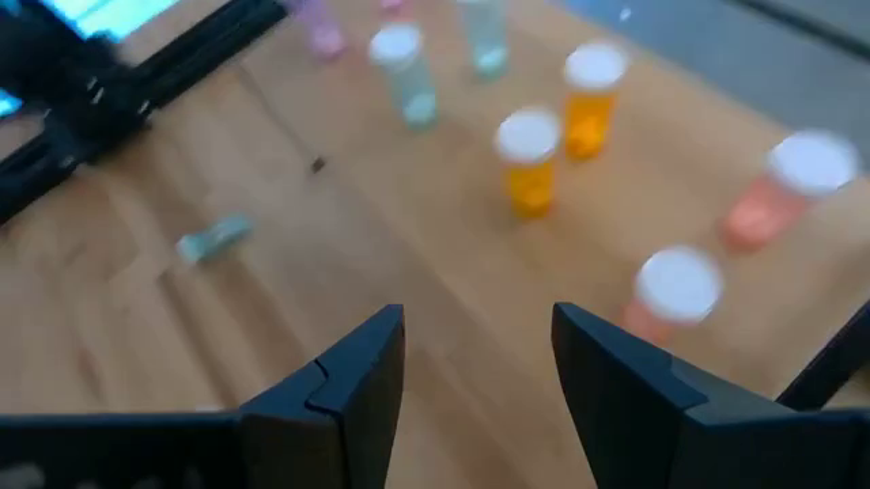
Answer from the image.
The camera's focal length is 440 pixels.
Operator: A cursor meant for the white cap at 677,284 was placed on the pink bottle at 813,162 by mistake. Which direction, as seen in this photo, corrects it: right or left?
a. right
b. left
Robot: b. left
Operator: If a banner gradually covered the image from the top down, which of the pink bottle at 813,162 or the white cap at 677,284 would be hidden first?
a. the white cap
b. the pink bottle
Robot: b. the pink bottle
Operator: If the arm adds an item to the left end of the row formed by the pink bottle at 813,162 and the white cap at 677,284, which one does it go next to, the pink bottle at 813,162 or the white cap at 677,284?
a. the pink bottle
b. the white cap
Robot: b. the white cap
